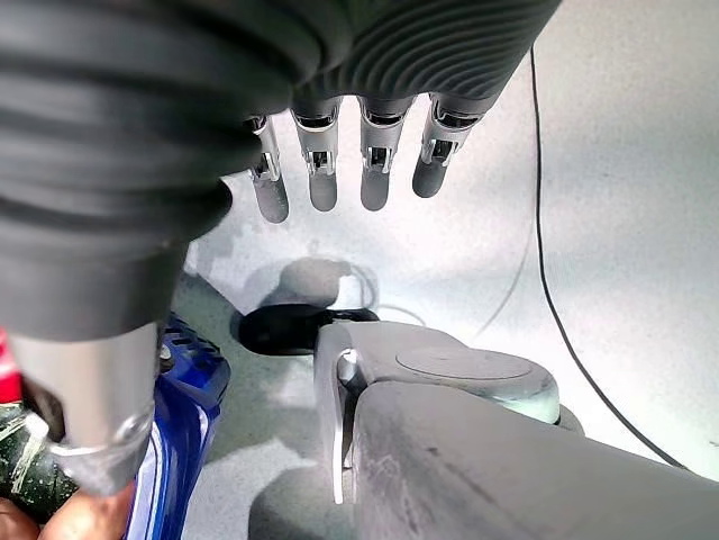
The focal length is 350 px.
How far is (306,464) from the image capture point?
547mm

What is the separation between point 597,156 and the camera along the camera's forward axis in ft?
1.92

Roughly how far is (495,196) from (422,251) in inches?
5.90

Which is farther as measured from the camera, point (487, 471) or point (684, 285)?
point (684, 285)

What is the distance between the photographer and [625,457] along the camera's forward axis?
8.5cm

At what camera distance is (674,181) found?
1.965ft

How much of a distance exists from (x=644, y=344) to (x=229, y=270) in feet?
2.27

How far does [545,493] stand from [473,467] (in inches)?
0.66

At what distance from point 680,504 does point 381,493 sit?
0.08 metres

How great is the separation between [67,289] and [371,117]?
0.403 feet

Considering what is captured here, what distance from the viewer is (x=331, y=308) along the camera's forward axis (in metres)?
0.55

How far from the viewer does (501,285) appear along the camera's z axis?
1.875 feet

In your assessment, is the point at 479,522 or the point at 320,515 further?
the point at 320,515

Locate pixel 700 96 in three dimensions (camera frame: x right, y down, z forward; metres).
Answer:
(0.633, -0.331, 0.607)

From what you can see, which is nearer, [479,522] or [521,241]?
[479,522]

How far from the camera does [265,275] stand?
545mm

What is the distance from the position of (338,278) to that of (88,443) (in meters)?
0.49

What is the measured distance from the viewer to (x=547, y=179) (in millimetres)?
579

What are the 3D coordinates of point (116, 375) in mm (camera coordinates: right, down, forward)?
(-38, 15, 60)

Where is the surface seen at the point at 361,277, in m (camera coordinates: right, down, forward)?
(0.033, -0.013, 0.556)

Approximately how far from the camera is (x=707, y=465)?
614mm
